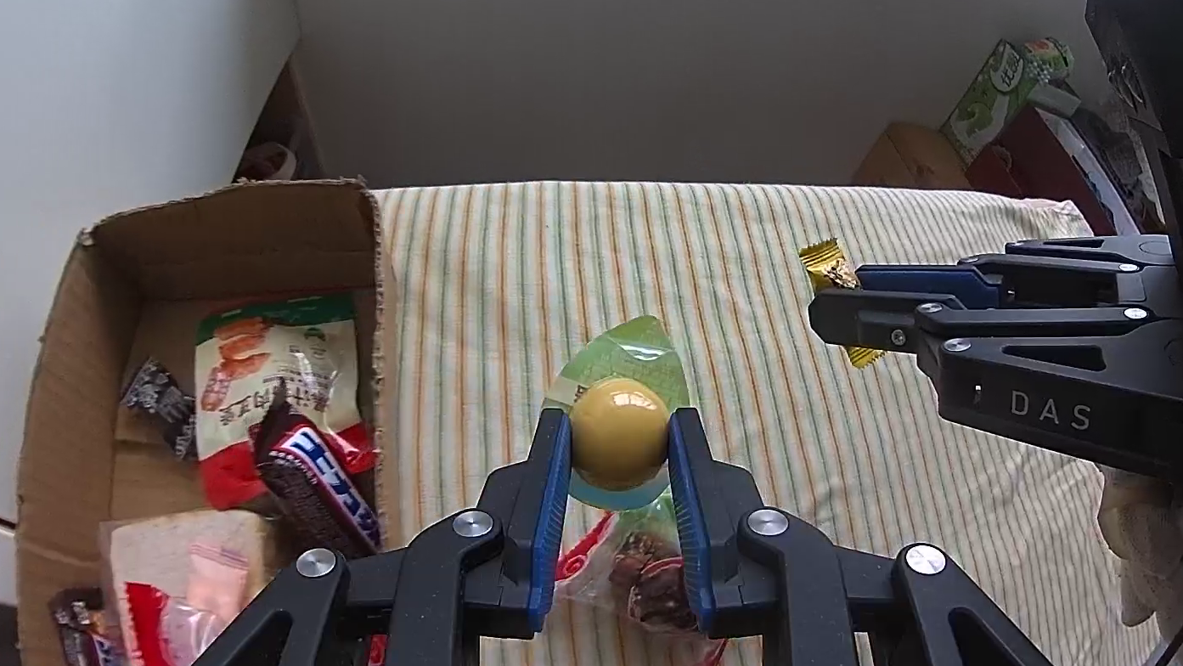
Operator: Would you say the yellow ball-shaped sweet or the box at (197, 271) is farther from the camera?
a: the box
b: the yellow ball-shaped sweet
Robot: a
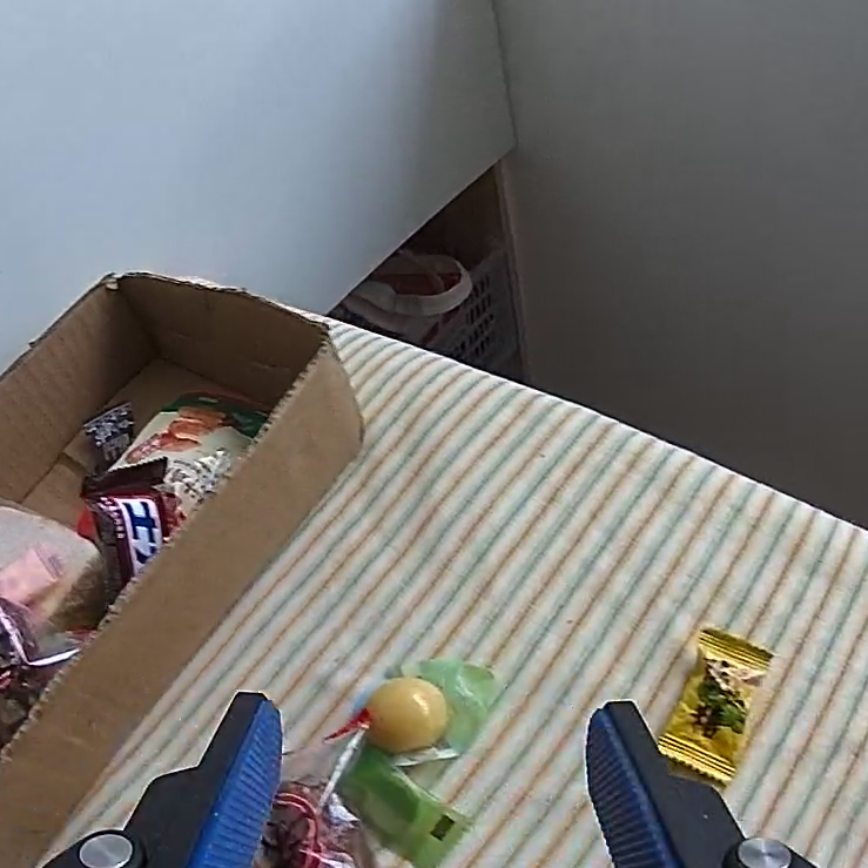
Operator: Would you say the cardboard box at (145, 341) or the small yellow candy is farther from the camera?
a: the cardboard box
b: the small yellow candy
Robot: a
